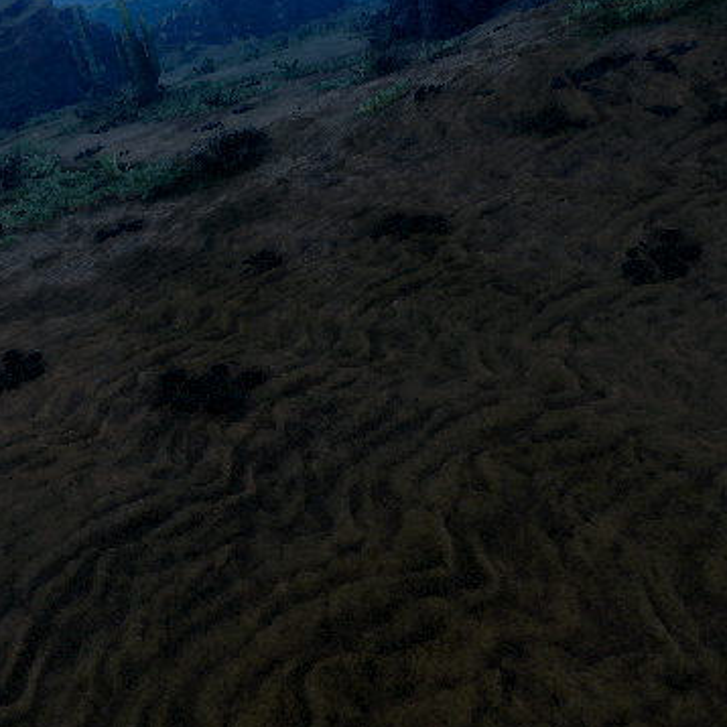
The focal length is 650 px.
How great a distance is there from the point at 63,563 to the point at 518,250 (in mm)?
3909

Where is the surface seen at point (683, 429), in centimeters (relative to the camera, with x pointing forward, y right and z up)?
(322, 153, -34)

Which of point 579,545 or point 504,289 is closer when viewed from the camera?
point 579,545

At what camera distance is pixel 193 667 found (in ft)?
8.07

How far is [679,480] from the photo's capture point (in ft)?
9.49

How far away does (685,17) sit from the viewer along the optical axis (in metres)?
7.78

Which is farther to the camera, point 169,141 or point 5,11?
point 5,11

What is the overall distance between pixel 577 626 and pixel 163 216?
802cm

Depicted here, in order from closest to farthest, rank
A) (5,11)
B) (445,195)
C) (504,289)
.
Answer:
(504,289), (445,195), (5,11)

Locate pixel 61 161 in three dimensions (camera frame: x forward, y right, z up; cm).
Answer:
(1574, -721, 471)

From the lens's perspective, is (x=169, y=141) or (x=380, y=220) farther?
(x=169, y=141)

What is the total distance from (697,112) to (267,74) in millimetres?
18195

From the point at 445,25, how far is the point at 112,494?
2041 cm

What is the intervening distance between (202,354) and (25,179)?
11.0 meters

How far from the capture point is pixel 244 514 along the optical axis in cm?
323

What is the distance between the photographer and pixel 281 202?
795 cm

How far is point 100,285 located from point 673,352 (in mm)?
5561

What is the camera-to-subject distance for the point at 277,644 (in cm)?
249

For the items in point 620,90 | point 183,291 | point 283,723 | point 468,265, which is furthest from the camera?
point 620,90

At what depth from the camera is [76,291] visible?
6.98 metres

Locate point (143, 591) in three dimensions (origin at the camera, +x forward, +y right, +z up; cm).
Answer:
(287, -103, -107)

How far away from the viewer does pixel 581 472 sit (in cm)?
306

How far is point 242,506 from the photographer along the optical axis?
328 centimetres
